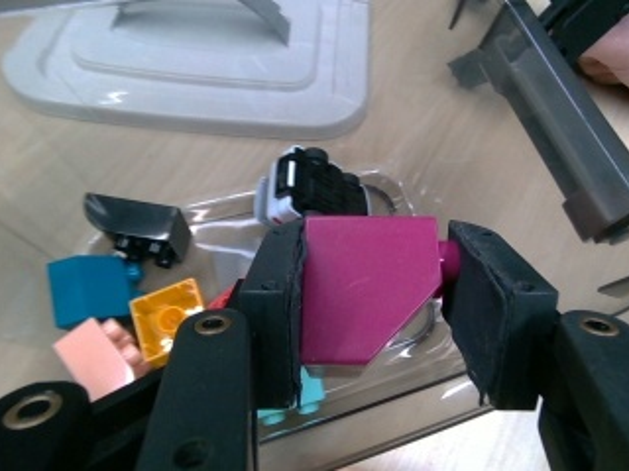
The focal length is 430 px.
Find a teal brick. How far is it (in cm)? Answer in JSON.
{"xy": [89, 289], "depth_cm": 19.9}
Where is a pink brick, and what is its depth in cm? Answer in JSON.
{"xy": [93, 354], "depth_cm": 18.4}
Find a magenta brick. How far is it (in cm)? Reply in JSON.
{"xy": [368, 289], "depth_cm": 9.7}
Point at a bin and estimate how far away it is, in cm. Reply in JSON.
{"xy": [616, 187], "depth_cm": 14.0}
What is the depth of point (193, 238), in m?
0.248
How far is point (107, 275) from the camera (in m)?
0.208
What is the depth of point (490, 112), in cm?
31.4
